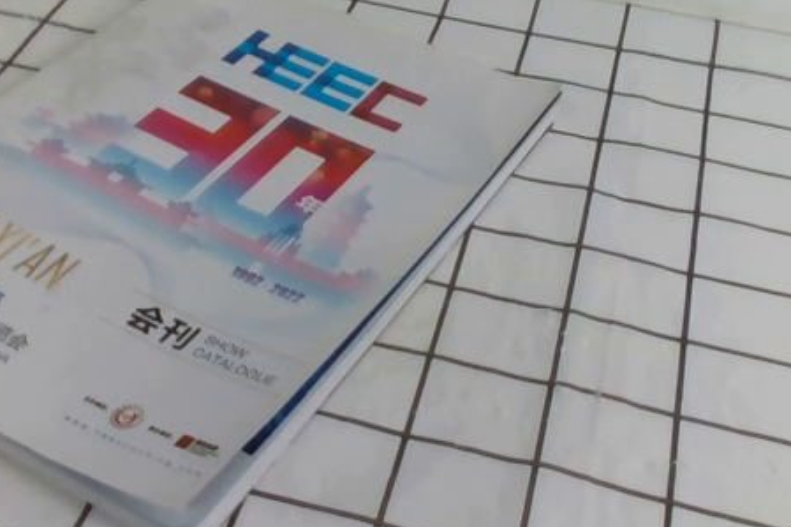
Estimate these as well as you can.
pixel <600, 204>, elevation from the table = 0.0 centimetres
